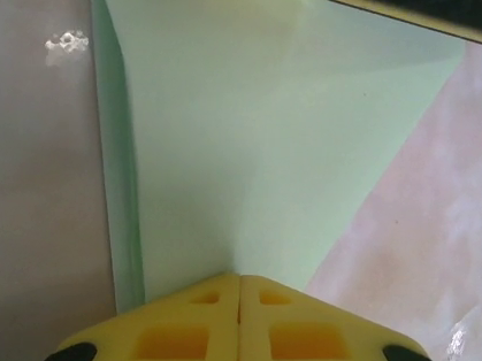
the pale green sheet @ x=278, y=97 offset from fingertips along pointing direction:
0.7 in
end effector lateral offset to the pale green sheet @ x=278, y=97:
Right by 0.3 in
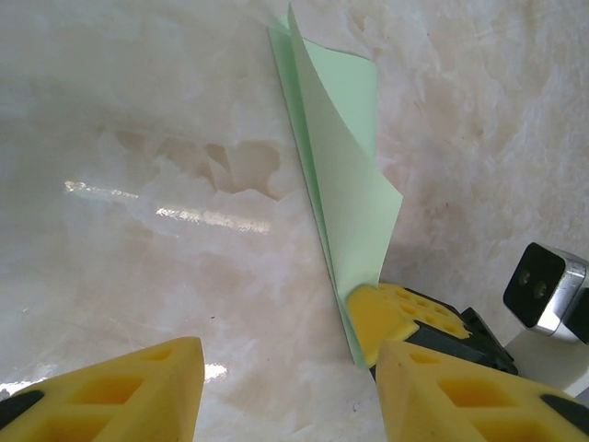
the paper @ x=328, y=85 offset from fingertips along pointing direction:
5.4 in
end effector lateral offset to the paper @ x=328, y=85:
Right by 0.8 in
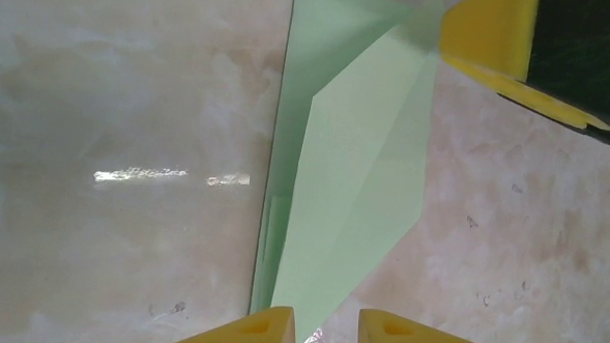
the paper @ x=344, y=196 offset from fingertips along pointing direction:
4.1 in
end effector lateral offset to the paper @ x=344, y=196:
Right by 0.3 in
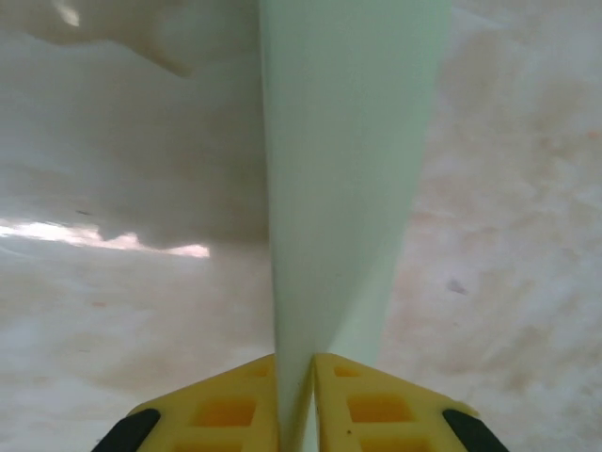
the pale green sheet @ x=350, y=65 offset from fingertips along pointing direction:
1.8 in
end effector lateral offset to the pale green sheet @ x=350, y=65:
Right by 0.5 in
